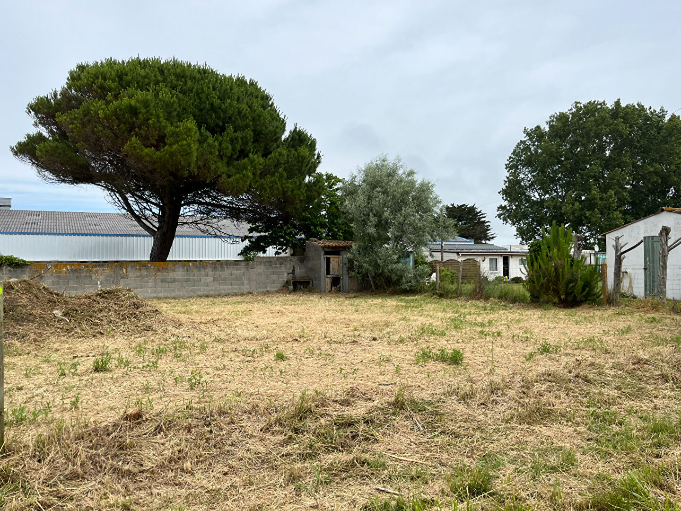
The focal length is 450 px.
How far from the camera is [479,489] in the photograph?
2.62m

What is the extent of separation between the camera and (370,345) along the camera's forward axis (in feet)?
22.4

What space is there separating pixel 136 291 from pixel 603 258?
22965 millimetres

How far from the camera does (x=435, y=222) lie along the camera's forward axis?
18031mm

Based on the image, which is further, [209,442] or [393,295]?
[393,295]

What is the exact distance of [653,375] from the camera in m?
4.96

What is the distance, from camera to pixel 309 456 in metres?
3.07

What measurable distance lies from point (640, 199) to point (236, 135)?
26184mm

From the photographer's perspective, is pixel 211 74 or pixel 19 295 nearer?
pixel 19 295

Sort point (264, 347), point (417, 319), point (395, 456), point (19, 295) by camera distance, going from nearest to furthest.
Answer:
point (395, 456) < point (264, 347) < point (19, 295) < point (417, 319)

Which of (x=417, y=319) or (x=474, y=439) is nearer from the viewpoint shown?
(x=474, y=439)

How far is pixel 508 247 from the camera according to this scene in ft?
125

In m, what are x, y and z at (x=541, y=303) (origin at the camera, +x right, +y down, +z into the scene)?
(5.79, 1.38, 12.99)

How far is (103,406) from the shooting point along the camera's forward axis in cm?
384

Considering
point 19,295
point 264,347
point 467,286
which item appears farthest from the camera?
point 467,286

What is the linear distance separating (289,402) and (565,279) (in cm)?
1065

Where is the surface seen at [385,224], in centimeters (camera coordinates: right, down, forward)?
(178, -122, 1777)

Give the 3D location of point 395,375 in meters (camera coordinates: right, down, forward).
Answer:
(0.60, 1.31, 4.91)

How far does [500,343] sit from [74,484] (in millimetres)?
5886

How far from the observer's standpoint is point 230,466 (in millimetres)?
2949

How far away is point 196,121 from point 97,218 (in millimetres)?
19326

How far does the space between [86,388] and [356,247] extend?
14502 millimetres

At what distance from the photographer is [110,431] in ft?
10.6
